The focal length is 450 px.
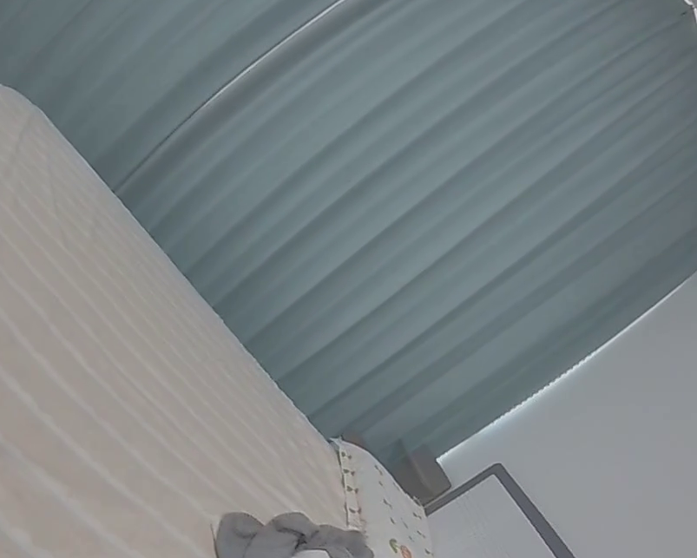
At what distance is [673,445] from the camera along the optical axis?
1.18 meters

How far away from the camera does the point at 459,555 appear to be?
4.053ft

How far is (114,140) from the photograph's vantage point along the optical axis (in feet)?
5.40

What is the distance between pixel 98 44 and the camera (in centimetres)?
161.4

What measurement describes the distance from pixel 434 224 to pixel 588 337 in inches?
33.38

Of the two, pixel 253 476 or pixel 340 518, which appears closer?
pixel 253 476

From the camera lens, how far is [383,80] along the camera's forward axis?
173.2 cm

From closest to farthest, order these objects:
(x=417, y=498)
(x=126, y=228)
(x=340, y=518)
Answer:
1. (x=340, y=518)
2. (x=126, y=228)
3. (x=417, y=498)

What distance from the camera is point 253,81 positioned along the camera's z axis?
1.69 metres

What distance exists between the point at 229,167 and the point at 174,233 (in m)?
0.32

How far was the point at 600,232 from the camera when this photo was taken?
186.8 centimetres

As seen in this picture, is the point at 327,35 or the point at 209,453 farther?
the point at 327,35

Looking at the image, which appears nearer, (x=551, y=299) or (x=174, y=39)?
(x=174, y=39)

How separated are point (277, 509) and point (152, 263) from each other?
76.0 centimetres

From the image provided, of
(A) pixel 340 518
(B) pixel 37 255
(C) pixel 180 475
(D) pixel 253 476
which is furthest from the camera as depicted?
(A) pixel 340 518

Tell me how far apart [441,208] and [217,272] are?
2.902ft

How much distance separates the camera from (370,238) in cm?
177.7

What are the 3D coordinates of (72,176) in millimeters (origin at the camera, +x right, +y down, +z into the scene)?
(-717, -319, 1113)

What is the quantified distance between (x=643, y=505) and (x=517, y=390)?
869 millimetres

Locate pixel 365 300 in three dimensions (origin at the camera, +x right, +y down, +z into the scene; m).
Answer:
(0.068, 0.082, 1.794)

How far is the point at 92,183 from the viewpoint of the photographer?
1.22 m

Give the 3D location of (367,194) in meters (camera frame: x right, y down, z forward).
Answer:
(0.073, -0.316, 1.761)

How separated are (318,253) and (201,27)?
97.8 cm
